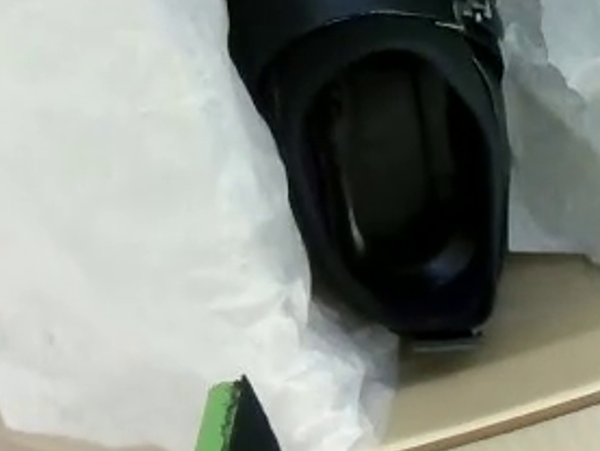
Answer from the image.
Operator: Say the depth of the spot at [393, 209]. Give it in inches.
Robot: Approximately 9.3 in.
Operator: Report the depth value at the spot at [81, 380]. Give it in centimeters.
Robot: 28.4 cm from the camera.
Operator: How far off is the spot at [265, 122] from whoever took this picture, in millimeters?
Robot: I'd say 209 mm.
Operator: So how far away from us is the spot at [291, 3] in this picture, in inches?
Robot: I'd say 7.7 in.
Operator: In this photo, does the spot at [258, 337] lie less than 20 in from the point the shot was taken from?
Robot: yes
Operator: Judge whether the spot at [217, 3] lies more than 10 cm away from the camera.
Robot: yes
